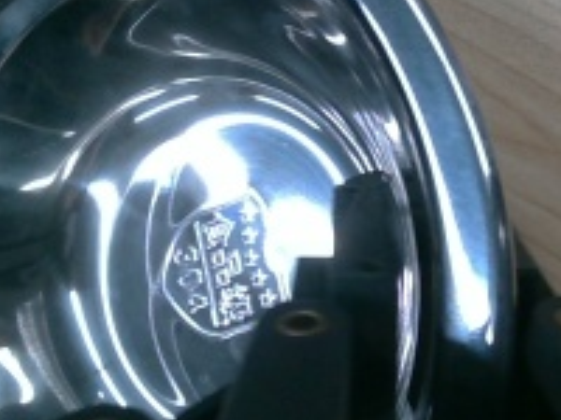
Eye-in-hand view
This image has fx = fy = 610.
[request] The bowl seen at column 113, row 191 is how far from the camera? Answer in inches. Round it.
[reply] 5 inches
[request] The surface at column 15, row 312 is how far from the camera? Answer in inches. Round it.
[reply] 6 inches
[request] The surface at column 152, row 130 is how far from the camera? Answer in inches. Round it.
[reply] 5 inches
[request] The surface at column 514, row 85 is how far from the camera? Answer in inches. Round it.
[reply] 4 inches
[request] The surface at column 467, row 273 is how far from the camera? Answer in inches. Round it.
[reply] 3 inches
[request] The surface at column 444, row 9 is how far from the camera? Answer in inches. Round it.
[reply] 4 inches
